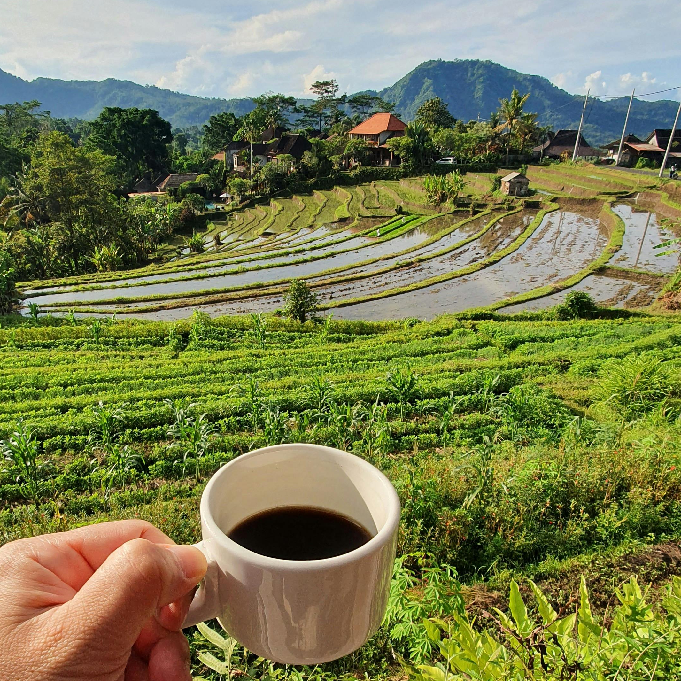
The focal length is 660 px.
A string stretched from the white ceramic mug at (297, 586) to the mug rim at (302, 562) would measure 0.010 m.
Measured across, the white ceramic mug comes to 0.077 m.
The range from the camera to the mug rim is 0.262 m.
